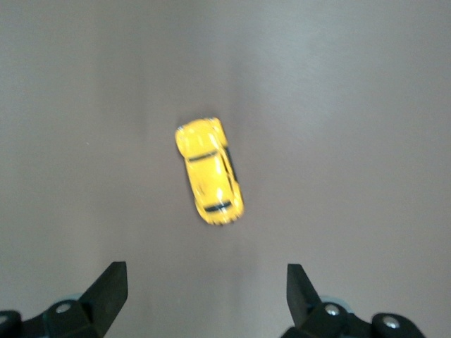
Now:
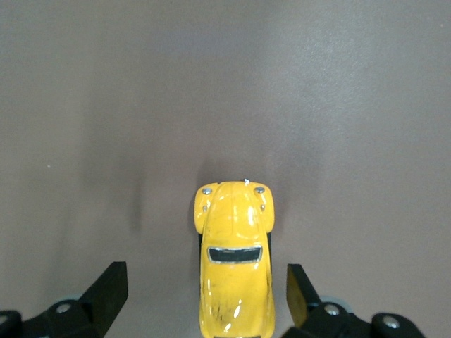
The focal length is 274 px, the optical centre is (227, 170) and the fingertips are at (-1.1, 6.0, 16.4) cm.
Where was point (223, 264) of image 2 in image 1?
[197, 162]
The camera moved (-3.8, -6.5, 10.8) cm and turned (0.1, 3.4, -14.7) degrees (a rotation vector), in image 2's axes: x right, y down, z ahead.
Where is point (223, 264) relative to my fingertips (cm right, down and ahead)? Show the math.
Same point in image 1: (197, 162)
Lens distortion: small
Corrected for the turn = (197, 162) rotated by (-0.1, -3.4, 14.7) degrees = (184, 153)
Parallax in y = 153 - 264 = -111 px
Pixels from centre = 153 - 170 = -17 px
Depth = (focal length * move down - pixels from centre * move ahead) / parallax = (274 * (-6.5) - (-17) * 10.8) / (-111) = (-1781 - (-183.6)) / (-111) = -1597.4 / (-111) = 14.4 cm
Right of the camera = (x - centre x) * depth / focal length = (223 - 227) * 14.4 / 274 = -0.2 cm
Down from the camera = (y - centre y) * depth / focal length = (264 - 170) * 14.4 / 274 = 4.9 cm
Offset = (right, down, depth) - fingertips = (-0.2, 4.9, 14.4) - (-1.1, 6.0, 16.4) = (0.9, -1.1, -2.0) cm
Between the fingers? maybe
